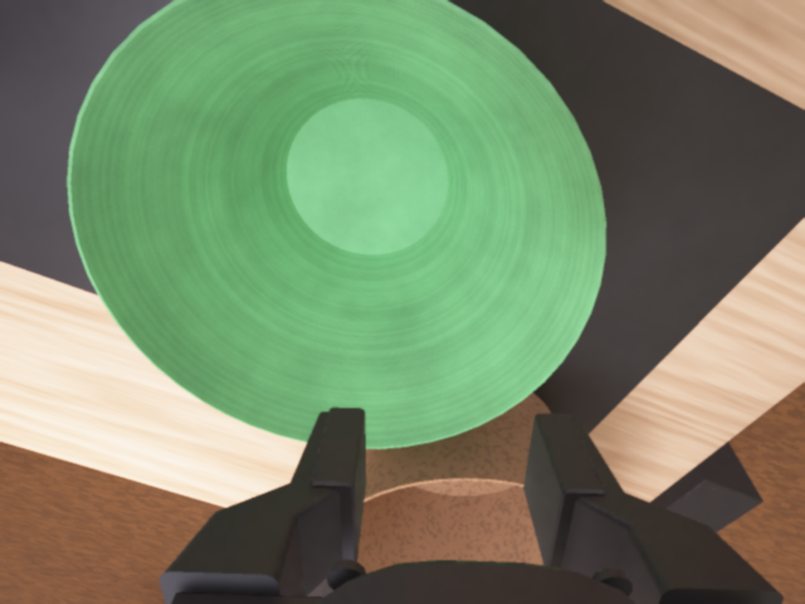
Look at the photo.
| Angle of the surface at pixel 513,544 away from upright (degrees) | 11 deg |
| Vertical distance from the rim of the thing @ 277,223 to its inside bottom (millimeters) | 109 millimetres |
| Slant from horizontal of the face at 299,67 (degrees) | 58 deg |
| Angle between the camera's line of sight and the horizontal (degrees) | 55 deg |
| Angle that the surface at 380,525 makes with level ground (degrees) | 79 deg |
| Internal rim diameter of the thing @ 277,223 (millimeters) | 218 millimetres |
